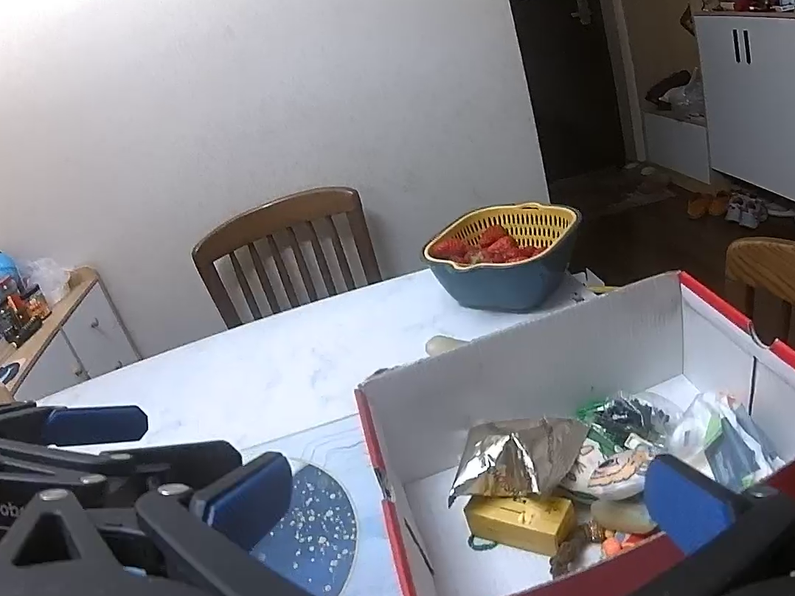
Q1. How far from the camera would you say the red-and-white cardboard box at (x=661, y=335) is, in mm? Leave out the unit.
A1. 459

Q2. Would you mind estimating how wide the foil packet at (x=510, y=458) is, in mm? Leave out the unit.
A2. 51

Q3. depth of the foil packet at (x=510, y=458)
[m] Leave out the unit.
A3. 0.358

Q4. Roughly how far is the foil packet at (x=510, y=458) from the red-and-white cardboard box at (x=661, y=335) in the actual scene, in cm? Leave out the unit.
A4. 19.0

